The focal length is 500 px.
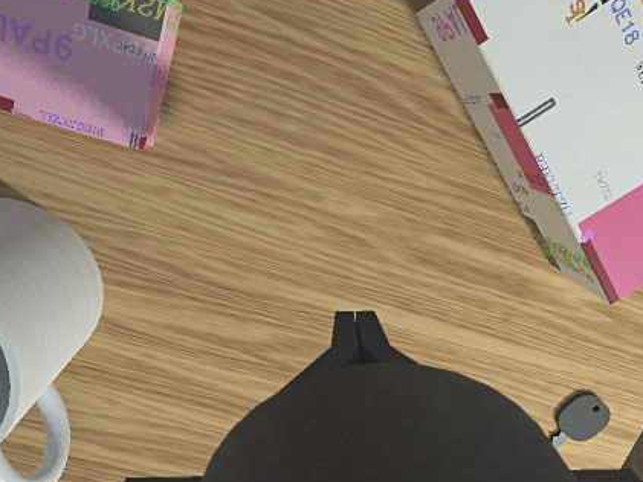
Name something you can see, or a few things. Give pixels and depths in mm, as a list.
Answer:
- key [581, 418]: 273 mm
- box [579, 106]: 180 mm

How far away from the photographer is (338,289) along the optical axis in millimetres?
247

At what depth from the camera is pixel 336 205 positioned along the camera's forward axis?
23.6 cm

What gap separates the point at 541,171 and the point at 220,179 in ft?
0.443

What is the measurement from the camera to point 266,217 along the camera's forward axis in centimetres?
23.6

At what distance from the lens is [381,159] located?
0.231m

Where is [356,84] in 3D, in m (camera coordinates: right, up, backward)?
(0.016, 0.069, -0.222)

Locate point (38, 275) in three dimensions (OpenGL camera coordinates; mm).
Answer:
(-107, -13, -191)

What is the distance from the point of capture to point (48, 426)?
0.229 metres

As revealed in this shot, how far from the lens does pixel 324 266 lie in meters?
0.244

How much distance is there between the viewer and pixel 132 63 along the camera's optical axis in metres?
0.194

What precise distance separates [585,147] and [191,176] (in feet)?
0.532

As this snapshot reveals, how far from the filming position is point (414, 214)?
0.239 metres
